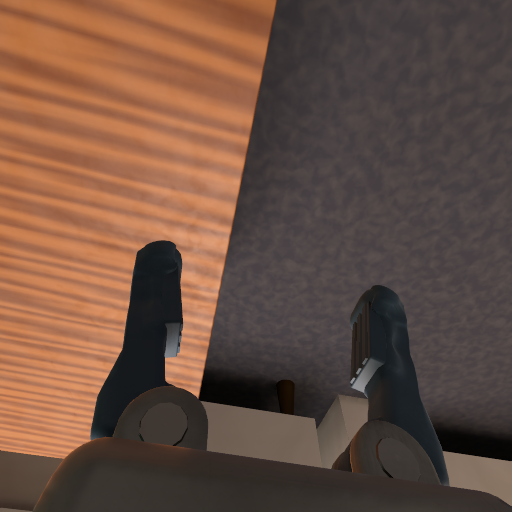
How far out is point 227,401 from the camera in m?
1.808

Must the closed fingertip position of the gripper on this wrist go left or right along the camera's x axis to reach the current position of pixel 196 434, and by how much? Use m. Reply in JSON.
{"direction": "left", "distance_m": 0.018}

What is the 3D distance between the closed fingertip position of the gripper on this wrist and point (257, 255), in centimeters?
113.2

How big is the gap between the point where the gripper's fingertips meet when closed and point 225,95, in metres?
0.217

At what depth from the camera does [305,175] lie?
1.071 metres

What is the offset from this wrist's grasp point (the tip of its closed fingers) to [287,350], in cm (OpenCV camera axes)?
(16.2, 49.2, 143.4)

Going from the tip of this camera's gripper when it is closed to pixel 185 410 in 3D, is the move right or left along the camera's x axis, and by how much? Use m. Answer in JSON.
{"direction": "left", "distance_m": 0.021}

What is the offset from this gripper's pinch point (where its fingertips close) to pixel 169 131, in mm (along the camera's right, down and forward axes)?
(-90, -133, 162)

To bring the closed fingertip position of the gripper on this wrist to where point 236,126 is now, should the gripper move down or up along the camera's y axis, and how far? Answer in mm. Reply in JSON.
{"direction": "up", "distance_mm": 136}

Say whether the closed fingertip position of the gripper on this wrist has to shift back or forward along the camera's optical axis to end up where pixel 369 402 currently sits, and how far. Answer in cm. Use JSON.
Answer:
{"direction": "back", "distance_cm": 3.4}

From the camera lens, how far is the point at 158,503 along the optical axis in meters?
0.036

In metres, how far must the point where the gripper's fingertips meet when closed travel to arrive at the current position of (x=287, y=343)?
1.484

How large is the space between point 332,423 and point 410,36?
6.104 ft

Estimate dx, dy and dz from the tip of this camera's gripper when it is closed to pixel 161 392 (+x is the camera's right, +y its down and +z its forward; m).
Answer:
(-0.027, 0.018, -0.059)

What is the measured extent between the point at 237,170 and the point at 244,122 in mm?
46

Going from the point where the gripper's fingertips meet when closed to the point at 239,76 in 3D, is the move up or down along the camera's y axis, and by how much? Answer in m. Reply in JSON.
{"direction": "up", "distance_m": 0.171}

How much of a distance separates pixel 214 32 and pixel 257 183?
85.3 cm

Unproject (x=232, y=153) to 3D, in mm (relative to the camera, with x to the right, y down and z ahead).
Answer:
(-24, -103, 293)

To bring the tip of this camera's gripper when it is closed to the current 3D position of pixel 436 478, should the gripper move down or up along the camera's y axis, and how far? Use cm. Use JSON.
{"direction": "down", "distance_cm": 3.5}

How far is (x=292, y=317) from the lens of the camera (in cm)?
143.4
